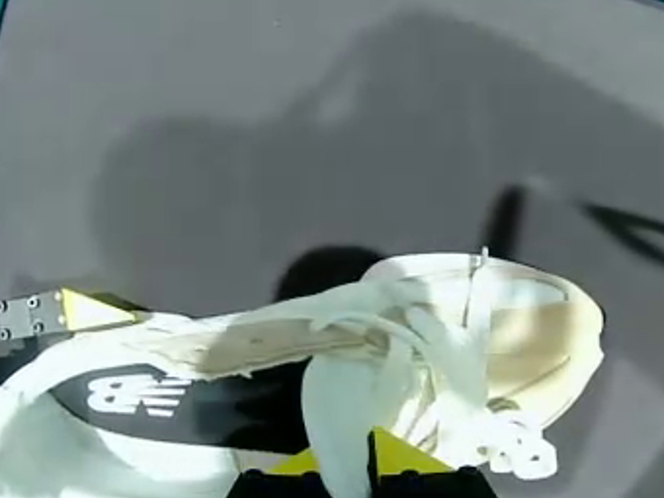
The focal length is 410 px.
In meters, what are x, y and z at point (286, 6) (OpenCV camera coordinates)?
(-0.030, -0.149, 0.223)

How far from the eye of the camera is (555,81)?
0.23 meters

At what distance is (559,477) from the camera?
21.2 cm

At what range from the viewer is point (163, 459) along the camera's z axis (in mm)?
173

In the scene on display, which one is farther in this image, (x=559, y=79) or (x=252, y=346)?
(x=559, y=79)

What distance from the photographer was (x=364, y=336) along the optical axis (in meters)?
0.14

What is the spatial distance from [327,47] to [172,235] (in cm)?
13.7

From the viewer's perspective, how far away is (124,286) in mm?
212

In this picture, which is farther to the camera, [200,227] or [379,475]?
[200,227]

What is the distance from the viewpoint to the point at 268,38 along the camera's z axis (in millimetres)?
221

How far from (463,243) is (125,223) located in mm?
188

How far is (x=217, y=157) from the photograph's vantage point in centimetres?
21.7

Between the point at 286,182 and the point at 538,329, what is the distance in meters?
0.14

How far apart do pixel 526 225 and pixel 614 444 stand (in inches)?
6.70

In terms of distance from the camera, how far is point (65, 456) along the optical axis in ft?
0.43

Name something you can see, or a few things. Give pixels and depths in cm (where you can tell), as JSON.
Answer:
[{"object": "shoe", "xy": [293, 389]}, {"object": "dark insole", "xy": [168, 397], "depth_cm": 16.9}]

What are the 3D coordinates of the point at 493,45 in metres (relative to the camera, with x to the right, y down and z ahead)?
(0.098, -0.130, 0.225)

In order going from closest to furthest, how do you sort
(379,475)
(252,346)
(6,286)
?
(379,475)
(252,346)
(6,286)
